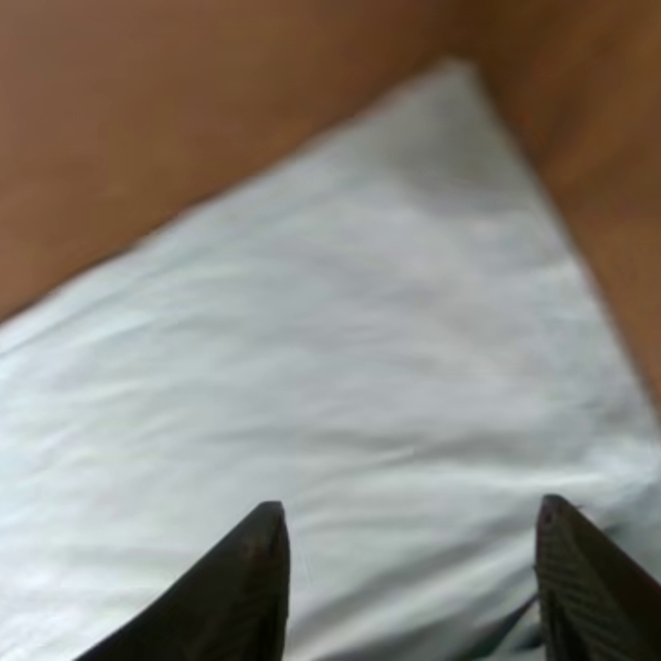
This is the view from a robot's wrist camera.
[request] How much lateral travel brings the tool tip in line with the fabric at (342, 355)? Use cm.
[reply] 2.3 centimetres to the left
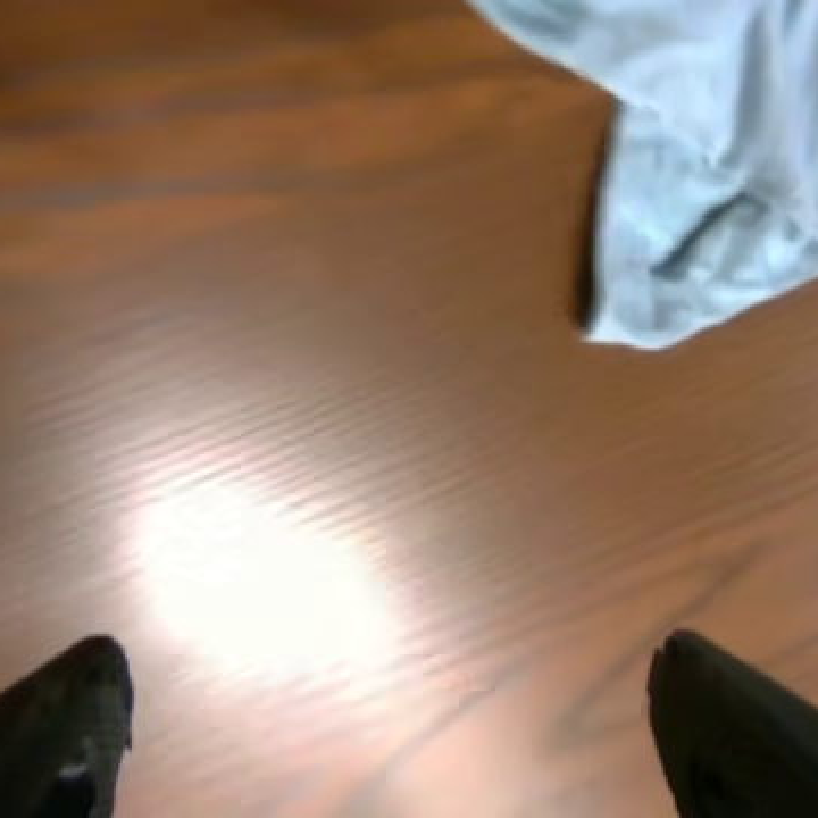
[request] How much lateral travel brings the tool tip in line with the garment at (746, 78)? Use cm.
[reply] 10.3 centimetres to the right
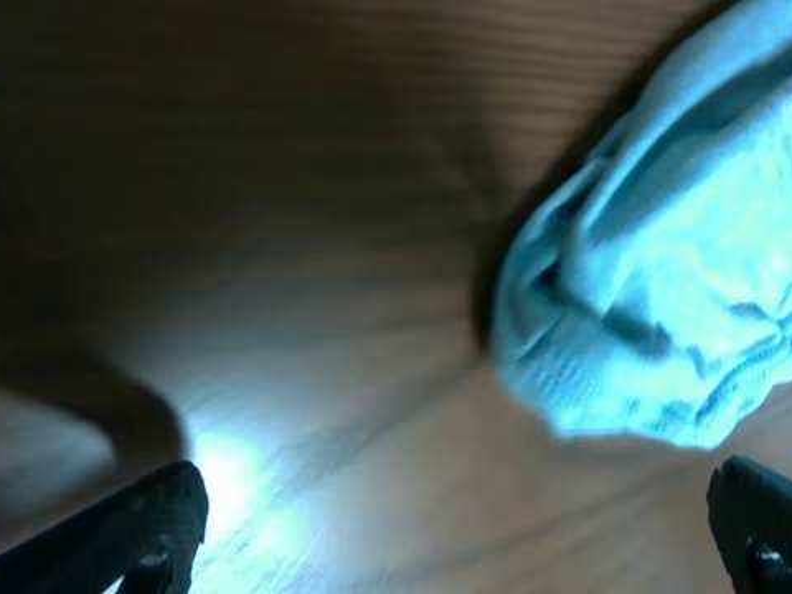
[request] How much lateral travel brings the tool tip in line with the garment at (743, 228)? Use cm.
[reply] 9.1 centimetres to the right
